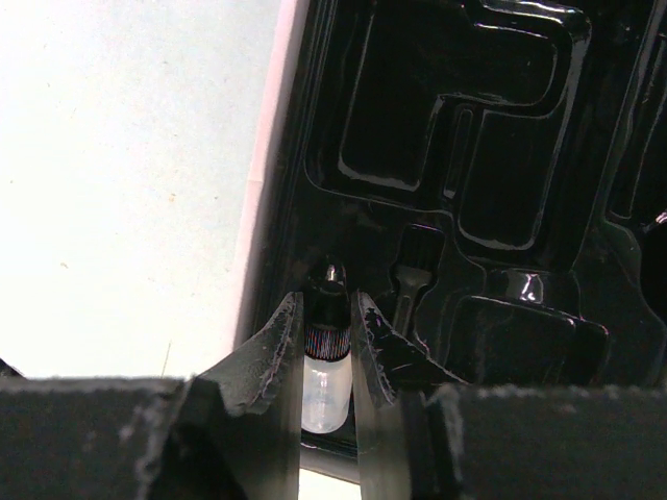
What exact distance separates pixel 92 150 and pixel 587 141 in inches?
8.96

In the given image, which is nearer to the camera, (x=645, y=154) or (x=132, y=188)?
(x=645, y=154)

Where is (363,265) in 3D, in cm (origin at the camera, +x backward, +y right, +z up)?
(-16.3, 1.1, -0.5)

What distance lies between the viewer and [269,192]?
0.519 ft

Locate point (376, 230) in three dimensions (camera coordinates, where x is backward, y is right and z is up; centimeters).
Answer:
(-16.1, 1.5, 0.7)

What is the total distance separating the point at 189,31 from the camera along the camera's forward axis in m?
0.214

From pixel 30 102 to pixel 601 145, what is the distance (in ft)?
0.870

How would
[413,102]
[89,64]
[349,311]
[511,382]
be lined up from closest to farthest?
[349,311], [511,382], [413,102], [89,64]

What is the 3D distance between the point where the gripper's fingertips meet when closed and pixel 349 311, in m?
0.010

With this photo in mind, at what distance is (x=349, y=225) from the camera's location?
16.2 centimetres

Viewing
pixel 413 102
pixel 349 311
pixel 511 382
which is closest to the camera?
pixel 349 311

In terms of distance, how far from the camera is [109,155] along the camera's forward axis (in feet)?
0.743

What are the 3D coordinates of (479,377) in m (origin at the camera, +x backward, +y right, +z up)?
(-0.168, 0.055, -0.048)

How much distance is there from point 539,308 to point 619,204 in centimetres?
4.5

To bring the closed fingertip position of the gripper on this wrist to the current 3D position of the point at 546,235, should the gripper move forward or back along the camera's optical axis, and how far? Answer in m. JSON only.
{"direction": "forward", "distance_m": 0.028}

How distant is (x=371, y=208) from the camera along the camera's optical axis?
0.527 feet

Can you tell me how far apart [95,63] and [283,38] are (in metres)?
0.128

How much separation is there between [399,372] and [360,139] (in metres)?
0.135

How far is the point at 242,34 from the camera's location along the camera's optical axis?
0.211 meters

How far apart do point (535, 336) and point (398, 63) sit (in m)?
0.124

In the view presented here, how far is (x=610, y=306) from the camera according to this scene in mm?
156

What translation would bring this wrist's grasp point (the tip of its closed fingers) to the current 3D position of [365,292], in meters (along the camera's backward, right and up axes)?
(-0.015, 0.013, 0.002)

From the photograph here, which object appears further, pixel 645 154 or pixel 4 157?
pixel 4 157

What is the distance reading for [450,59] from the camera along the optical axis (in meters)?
0.187

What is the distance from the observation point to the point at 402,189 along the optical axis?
0.194m

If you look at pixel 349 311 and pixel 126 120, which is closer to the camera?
pixel 349 311

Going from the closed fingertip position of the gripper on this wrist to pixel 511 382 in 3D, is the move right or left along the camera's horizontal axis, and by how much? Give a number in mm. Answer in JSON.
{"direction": "right", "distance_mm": 68}
